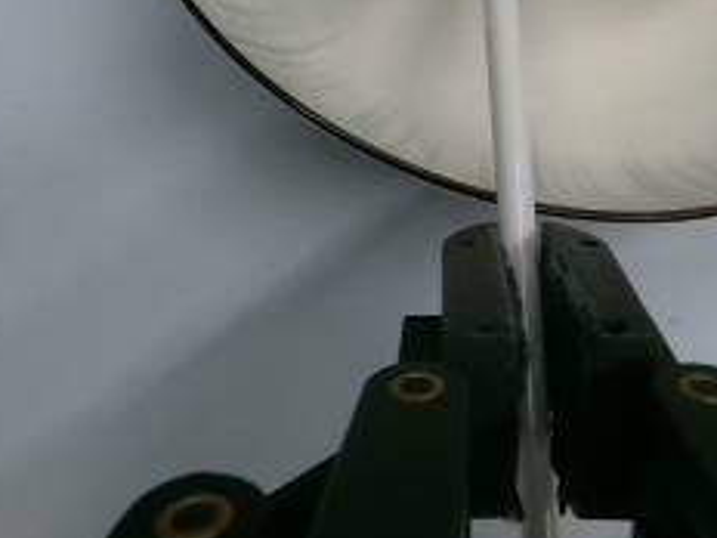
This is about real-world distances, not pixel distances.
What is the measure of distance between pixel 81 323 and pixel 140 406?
0.066ft

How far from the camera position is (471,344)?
7.5 centimetres

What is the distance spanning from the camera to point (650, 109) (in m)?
0.138

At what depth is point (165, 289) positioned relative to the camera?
5.45 inches

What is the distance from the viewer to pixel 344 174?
0.143 meters

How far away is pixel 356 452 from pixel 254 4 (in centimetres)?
10.3

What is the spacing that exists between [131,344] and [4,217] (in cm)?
3.6

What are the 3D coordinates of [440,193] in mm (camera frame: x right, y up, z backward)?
(18, 16, -142)

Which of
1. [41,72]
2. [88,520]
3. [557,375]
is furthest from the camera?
[41,72]

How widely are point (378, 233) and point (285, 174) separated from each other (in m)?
0.023

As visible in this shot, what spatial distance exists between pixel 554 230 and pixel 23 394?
0.102 meters

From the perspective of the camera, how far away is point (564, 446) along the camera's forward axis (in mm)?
79

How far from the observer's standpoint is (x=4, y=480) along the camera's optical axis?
5.17 inches

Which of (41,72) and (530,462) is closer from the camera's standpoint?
(530,462)

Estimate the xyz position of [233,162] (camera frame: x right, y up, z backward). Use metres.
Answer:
(-0.025, 0.022, -0.144)

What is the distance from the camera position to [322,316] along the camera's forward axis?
137mm

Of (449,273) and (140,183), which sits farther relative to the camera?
(140,183)

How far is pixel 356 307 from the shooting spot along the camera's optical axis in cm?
13.7

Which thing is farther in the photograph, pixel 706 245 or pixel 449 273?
pixel 706 245

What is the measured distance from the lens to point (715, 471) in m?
0.054

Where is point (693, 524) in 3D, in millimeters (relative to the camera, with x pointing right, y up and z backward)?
(30, -23, -57)

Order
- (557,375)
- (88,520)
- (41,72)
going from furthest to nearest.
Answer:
(41,72)
(88,520)
(557,375)

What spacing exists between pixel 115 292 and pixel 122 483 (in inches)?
1.41
